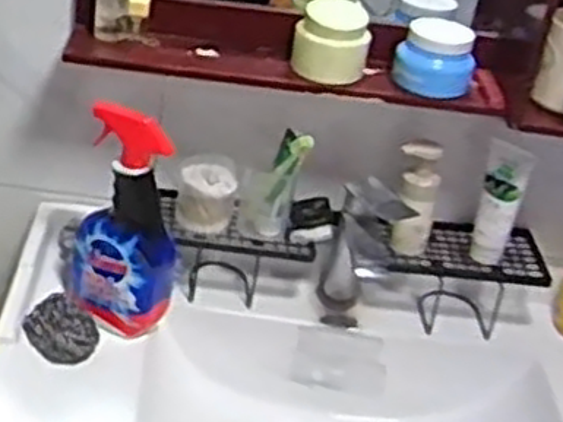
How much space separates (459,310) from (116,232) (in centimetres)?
48.3

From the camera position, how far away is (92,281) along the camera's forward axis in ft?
3.810

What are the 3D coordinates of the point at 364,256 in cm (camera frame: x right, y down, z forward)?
(9.4, 5.2, 118.3)

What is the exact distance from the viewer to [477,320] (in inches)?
52.11

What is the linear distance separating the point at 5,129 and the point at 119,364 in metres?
0.351

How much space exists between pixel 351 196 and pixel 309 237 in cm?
7.6

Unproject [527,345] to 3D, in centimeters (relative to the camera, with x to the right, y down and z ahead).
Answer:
(29.9, 16.5, 130.4)

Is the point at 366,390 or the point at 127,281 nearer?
the point at 127,281

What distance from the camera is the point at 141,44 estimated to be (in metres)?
1.145

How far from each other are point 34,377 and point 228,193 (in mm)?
321

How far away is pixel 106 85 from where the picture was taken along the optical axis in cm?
124.9

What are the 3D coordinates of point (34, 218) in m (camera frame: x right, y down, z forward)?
(-0.330, 0.011, 1.283)

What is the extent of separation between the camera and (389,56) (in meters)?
1.142

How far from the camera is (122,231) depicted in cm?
110.8

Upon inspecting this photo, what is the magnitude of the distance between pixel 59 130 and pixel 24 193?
0.101 meters

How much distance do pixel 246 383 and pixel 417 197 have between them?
1.056 ft

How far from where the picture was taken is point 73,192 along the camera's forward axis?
51.64 inches

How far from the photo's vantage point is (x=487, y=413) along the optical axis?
4.184 ft

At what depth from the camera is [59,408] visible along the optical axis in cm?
107.1
